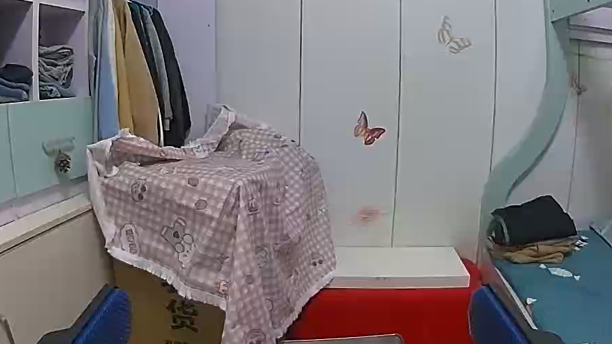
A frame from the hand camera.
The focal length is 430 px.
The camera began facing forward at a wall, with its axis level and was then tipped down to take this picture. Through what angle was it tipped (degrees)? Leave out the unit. 10
